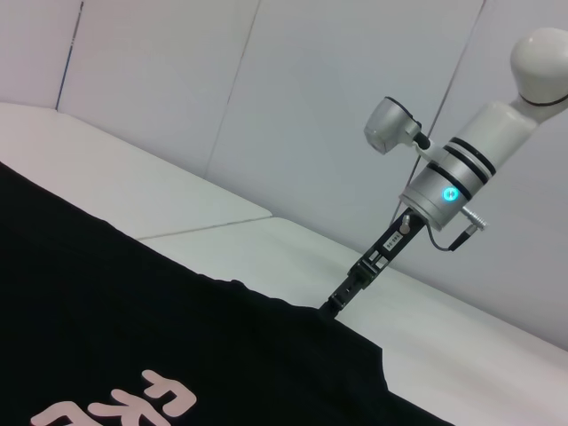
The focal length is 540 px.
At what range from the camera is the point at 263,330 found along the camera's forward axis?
0.496 m

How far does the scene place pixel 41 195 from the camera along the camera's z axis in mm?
635

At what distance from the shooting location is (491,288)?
2.669 ft

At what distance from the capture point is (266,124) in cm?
91.9

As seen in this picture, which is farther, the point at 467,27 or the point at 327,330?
the point at 467,27

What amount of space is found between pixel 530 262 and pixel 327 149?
1.140 feet

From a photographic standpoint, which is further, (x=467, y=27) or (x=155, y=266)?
(x=467, y=27)

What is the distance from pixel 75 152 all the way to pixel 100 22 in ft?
1.007

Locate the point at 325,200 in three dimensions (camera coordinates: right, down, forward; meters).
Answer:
(0.078, -0.026, 0.896)

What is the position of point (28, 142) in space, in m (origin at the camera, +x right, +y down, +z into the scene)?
(-0.375, -0.111, 0.822)

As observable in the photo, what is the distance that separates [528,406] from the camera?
1.803 ft

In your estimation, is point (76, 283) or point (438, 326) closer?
point (76, 283)

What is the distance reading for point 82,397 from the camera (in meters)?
0.343

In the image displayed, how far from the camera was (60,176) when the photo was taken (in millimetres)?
727

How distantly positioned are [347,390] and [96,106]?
0.802m

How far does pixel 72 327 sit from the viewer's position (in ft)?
1.344

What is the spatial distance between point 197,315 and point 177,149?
21.90 inches

